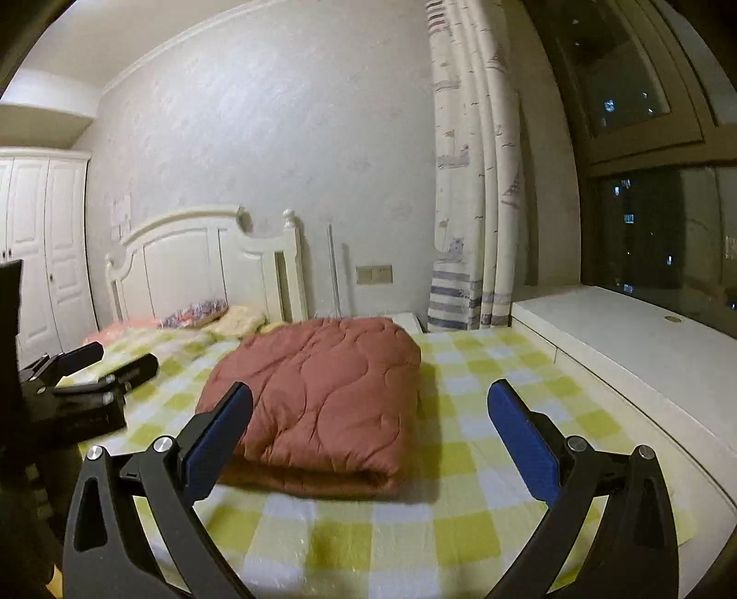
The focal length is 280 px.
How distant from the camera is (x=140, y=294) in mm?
1297

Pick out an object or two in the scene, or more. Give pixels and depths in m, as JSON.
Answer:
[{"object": "folded rust-red quilted padded garment", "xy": [323, 396], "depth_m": 0.292}]

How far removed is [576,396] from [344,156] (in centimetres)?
139.6

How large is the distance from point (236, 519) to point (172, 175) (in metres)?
1.708

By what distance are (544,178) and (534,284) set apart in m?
0.467

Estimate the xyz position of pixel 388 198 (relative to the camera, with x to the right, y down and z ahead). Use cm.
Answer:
(11.4, -57.1, 137.7)

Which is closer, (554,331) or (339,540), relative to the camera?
(339,540)

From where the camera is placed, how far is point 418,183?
53.93 inches

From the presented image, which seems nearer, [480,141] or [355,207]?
[480,141]

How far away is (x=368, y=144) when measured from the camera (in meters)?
1.289

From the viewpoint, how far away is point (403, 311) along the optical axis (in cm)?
152.3

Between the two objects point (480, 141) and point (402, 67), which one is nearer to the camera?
point (480, 141)

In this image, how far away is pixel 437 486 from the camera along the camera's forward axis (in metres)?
0.255

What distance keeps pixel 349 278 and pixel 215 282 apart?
2.351 feet

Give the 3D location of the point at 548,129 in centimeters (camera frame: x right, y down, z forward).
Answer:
(81.1, -80.2, 87.4)

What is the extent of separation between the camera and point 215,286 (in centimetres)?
134.9

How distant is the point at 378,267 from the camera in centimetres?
145.9

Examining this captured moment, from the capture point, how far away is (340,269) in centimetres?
144.1
